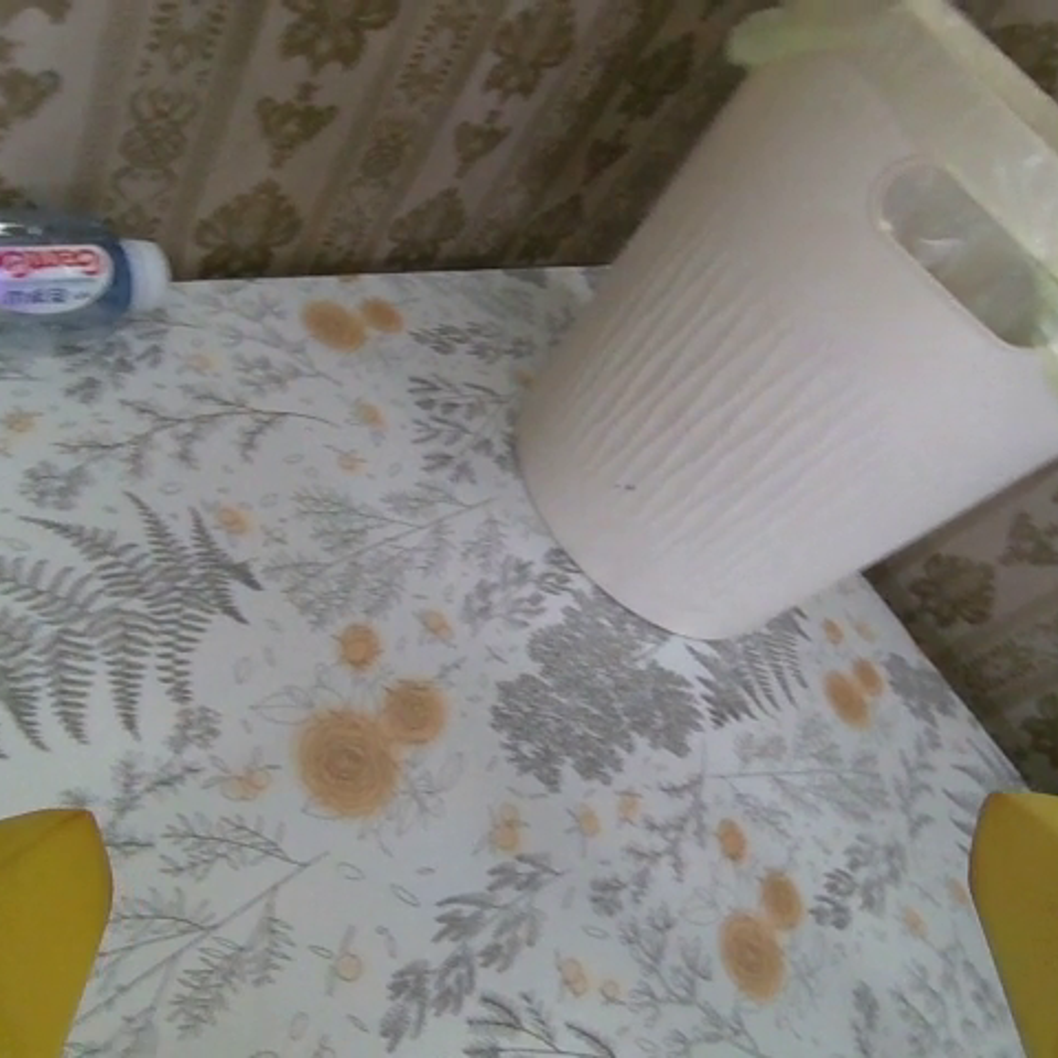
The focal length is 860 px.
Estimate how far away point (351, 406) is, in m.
0.478
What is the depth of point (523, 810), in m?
0.389
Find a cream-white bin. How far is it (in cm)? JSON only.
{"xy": [770, 406], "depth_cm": 39.1}
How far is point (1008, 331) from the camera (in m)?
0.336
